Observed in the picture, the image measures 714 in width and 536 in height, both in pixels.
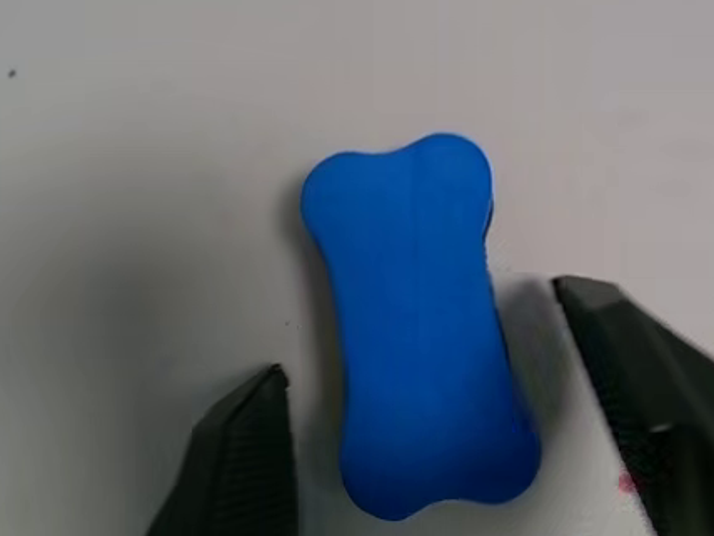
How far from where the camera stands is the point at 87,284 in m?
0.163

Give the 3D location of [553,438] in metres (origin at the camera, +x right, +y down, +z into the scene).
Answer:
(0.047, 0.040, 0.152)

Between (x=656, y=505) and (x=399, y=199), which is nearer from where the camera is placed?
(x=656, y=505)

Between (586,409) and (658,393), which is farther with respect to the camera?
(586,409)

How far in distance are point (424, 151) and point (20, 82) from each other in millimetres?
105

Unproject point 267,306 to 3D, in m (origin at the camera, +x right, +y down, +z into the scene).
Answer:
(-0.021, 0.009, 0.160)

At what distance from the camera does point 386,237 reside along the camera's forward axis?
0.136 m

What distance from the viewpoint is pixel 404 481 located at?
4.81 inches

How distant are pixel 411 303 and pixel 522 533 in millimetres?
67

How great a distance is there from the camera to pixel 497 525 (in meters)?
0.150

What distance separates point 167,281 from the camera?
0.162 m

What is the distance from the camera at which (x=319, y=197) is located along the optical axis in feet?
0.473

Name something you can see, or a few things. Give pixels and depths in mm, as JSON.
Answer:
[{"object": "blue bone-shaped eraser", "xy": [416, 333], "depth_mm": 124}]

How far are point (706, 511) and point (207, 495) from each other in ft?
0.227

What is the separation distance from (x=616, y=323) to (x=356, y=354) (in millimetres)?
48

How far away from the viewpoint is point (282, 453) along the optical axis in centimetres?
12.2

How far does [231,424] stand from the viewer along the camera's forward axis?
0.363ft
